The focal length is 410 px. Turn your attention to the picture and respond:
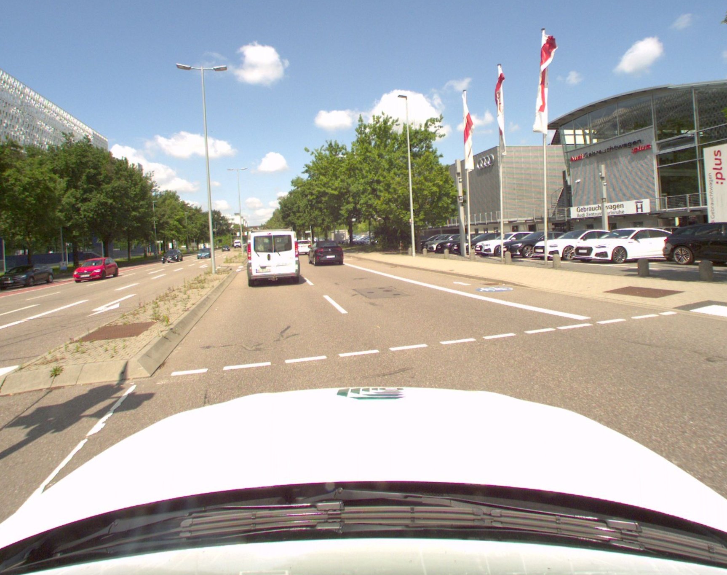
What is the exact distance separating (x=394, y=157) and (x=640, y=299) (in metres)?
28.1

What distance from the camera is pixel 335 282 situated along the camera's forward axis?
1525 cm

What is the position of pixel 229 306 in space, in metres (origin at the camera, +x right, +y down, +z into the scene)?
(-3.33, 0.43, 10.34)

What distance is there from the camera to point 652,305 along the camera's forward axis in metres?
7.73

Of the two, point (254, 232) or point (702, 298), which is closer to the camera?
point (702, 298)

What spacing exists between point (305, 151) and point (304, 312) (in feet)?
96.7

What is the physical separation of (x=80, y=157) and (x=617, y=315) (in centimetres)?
5730

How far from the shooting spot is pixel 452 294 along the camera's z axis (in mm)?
10650

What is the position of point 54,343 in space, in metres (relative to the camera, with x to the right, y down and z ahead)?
(-5.41, 0.95, 7.37)

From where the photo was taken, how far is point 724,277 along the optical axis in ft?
32.8

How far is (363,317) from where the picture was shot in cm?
806

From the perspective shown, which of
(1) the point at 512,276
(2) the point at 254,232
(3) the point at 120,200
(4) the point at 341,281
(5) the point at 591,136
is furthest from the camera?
(3) the point at 120,200

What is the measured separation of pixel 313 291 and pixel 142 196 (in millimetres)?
59479

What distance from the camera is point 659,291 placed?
346 inches

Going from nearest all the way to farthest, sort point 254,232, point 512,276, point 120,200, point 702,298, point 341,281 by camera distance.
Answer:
1. point 702,298
2. point 512,276
3. point 254,232
4. point 341,281
5. point 120,200

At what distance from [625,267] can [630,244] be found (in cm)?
275

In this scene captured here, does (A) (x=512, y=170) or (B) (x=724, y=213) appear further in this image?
(A) (x=512, y=170)

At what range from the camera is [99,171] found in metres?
50.1

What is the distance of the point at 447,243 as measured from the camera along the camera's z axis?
2887 cm

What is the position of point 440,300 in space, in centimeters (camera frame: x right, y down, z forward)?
(180, 28, 966)

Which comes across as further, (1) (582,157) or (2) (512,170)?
(2) (512,170)

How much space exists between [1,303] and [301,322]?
16330 millimetres

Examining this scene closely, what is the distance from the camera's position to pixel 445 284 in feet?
42.1
